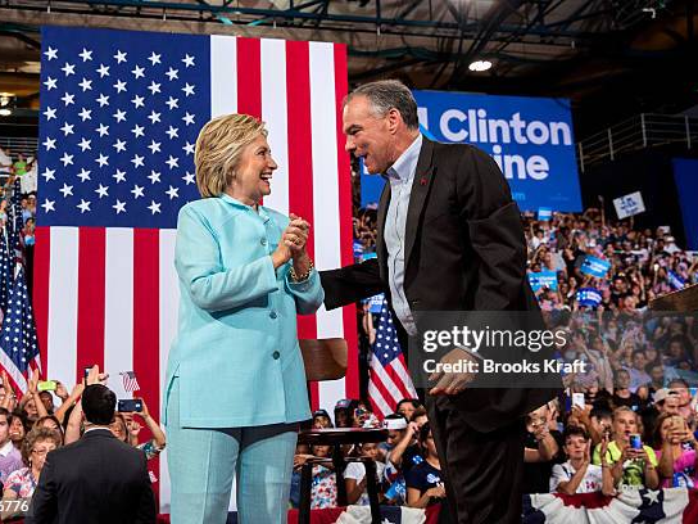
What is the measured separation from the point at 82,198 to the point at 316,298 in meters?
2.73

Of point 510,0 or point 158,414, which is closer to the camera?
point 158,414

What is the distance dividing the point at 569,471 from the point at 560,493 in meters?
0.25

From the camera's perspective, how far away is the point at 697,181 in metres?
11.0

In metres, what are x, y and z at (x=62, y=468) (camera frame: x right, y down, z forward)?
(-1.01, 0.72, 2.80)

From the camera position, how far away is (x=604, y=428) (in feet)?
16.7

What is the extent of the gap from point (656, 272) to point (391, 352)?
188 inches

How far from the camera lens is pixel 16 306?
5.01 m

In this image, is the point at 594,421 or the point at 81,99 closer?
the point at 81,99

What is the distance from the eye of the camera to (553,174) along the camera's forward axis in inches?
348

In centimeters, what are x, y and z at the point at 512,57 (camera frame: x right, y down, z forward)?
(226, -282, 1105)

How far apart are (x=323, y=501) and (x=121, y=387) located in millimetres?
1397

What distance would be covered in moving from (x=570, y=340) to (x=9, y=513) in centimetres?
330

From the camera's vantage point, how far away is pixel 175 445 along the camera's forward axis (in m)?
1.65

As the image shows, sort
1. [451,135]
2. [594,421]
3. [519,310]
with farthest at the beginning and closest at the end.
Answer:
[451,135] → [594,421] → [519,310]

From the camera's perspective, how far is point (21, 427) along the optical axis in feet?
14.6

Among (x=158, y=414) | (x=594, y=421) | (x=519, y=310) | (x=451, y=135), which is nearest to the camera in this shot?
(x=519, y=310)

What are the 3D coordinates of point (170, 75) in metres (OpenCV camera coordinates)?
(-1.00, -1.05, 4.46)

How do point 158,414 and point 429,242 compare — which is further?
point 158,414

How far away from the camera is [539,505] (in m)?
4.46

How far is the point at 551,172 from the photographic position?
348 inches

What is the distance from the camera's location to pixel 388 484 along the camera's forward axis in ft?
15.8

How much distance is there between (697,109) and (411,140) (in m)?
12.2
